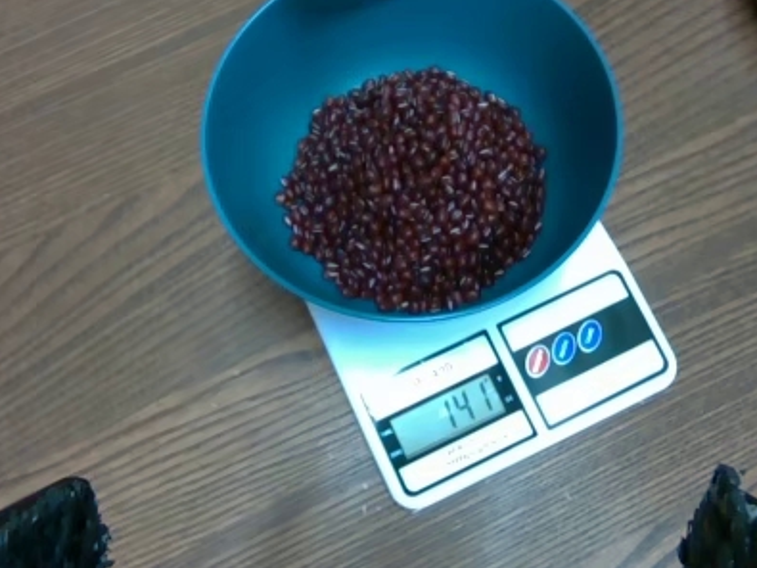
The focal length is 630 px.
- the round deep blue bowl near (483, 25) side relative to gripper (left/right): right
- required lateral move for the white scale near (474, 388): right
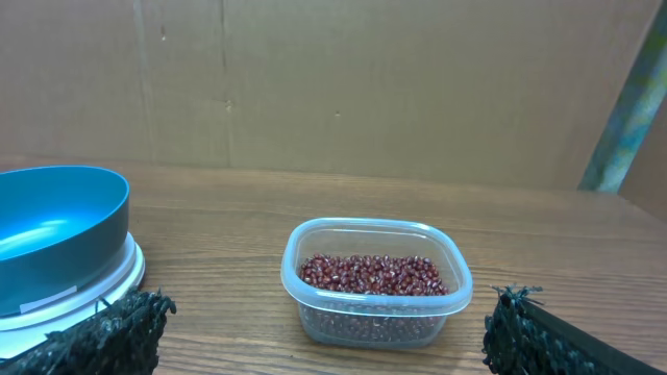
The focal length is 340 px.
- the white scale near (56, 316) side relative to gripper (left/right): left
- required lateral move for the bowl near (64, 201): left
